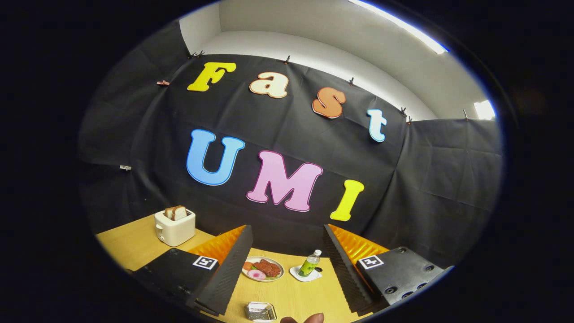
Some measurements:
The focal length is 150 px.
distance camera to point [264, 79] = 65.8 cm
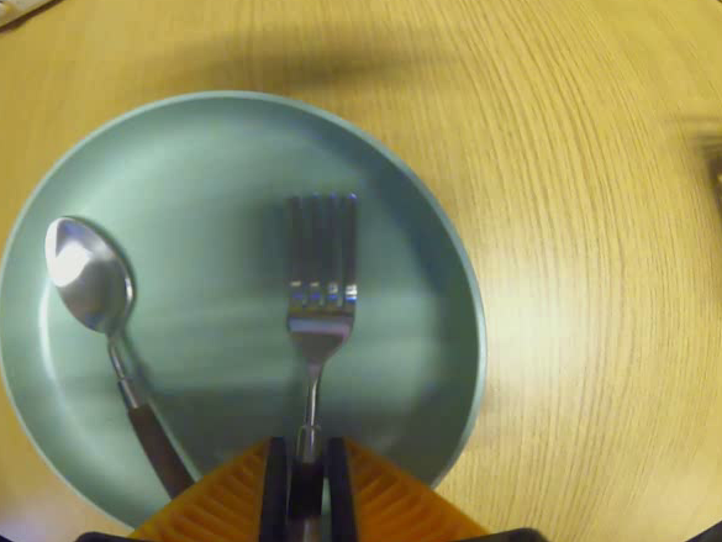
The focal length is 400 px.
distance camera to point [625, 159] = 15.1 cm
